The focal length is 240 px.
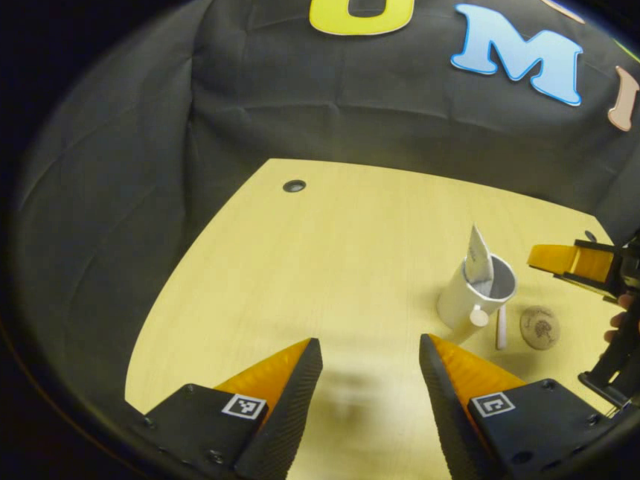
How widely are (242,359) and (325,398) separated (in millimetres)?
135

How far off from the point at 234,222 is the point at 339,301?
12.46 inches

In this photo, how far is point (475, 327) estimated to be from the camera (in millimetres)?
203

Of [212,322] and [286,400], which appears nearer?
[286,400]

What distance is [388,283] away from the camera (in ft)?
1.28

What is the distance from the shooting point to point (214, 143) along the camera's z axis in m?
0.71

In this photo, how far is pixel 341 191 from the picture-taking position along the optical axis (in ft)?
1.91

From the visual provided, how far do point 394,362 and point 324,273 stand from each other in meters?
0.21

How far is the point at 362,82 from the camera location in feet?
1.57

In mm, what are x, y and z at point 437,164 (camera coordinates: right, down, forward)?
(320, -246, 581)

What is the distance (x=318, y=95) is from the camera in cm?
53.2

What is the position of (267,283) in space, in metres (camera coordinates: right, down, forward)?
(-0.094, 0.085, 0.403)

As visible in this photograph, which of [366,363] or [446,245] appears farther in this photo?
[446,245]

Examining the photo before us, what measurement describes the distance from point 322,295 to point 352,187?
0.34 metres

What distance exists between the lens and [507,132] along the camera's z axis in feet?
1.40

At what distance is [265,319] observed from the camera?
353 mm

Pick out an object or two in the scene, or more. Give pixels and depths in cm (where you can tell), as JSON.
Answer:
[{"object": "toothpaste tube", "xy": [478, 256]}, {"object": "white cup", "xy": [471, 304], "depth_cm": 24.4}, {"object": "white toothbrush", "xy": [501, 327]}, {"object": "round cork coaster", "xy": [539, 328], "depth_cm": 25.6}, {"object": "wooden table", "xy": [311, 269], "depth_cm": 42.5}]
